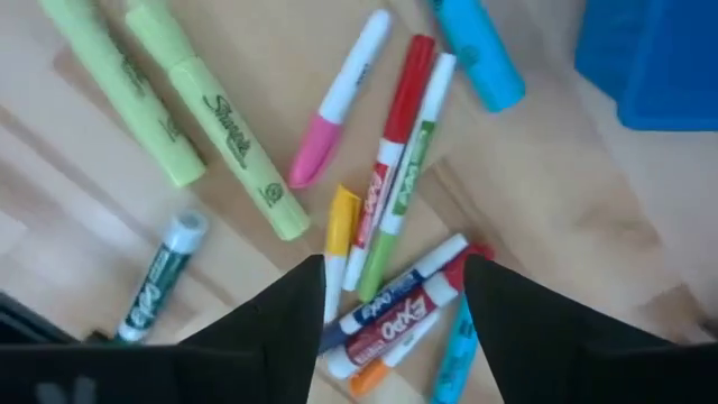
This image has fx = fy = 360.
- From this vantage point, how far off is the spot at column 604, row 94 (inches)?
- 6.6 in
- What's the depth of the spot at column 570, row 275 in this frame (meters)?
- 0.210 m
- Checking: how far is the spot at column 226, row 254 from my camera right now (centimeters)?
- 20.6 cm
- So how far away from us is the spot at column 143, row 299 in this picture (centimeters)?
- 19.9 cm
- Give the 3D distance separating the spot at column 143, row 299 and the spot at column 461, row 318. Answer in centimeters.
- 18.0 cm
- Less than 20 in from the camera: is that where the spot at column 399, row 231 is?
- yes
